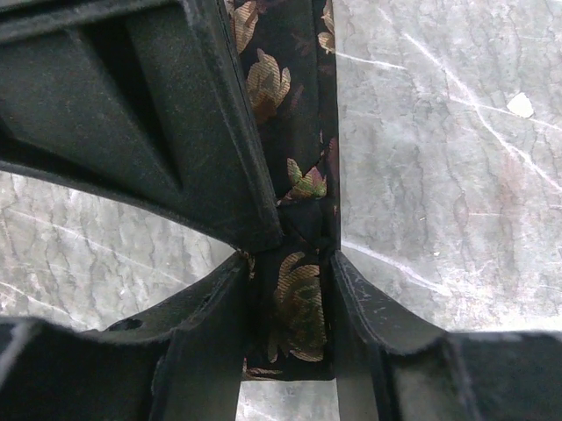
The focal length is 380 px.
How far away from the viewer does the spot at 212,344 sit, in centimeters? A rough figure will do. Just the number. 9
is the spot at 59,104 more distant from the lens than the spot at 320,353 no
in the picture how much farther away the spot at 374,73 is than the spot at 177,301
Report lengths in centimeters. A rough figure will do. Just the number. 6
